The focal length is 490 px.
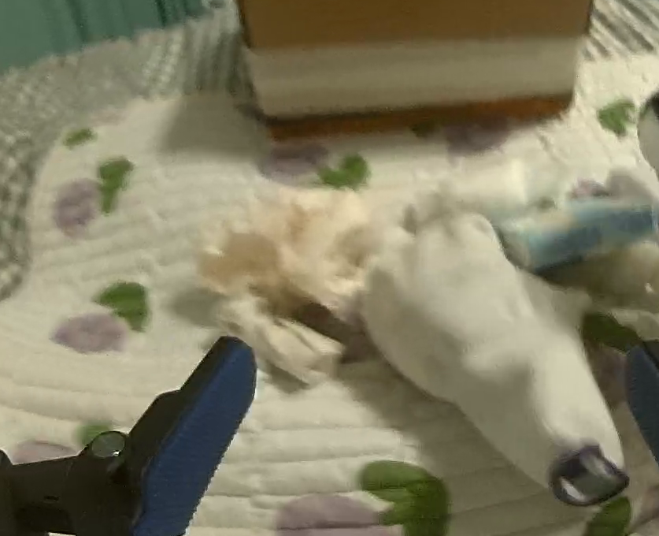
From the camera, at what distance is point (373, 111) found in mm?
294

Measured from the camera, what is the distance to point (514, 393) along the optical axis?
5.48 inches

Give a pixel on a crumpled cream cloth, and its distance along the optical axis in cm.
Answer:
[283, 264], 20.9 cm

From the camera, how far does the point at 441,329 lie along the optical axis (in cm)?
16.5

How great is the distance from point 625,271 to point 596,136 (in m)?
0.120

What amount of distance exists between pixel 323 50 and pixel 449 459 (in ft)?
0.732

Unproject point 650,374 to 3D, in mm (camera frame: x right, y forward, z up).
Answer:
(66, 84, -25)

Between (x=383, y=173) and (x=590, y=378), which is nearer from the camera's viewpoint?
(x=590, y=378)

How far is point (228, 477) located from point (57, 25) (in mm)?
1427

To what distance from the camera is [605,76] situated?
1.062ft

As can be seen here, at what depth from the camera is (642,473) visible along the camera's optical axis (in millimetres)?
156

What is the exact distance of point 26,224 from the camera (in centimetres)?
31.0

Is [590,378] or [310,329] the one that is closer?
[590,378]

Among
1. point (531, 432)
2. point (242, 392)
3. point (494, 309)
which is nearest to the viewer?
point (242, 392)

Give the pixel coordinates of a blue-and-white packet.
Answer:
(575, 232)

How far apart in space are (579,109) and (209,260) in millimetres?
273

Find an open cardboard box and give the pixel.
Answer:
[417,13]

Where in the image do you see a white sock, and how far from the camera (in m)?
[487,335], 0.155 m

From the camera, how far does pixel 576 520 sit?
15.3cm

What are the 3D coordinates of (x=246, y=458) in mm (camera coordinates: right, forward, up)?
(-36, 185, -77)

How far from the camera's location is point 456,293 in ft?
0.547
